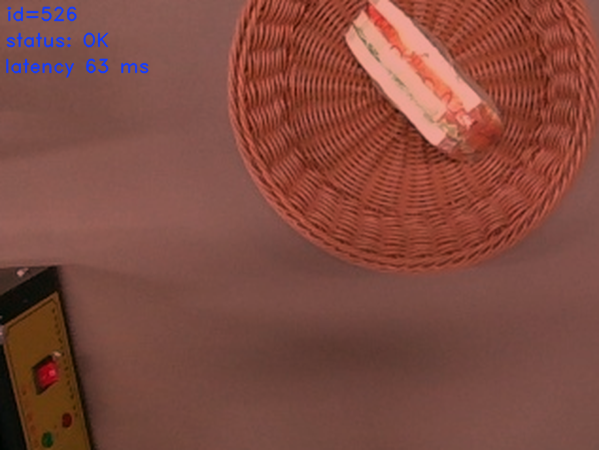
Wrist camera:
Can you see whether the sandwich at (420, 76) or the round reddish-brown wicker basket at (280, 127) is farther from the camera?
the round reddish-brown wicker basket
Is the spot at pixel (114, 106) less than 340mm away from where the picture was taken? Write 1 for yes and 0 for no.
0
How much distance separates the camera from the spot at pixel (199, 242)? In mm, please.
698mm
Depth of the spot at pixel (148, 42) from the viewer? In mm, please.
665mm
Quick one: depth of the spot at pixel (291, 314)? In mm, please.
698mm
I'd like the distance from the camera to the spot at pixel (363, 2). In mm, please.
613mm
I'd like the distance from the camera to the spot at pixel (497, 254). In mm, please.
648mm
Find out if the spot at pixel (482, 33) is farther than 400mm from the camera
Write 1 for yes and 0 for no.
1
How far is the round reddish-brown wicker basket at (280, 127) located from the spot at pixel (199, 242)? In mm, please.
139mm
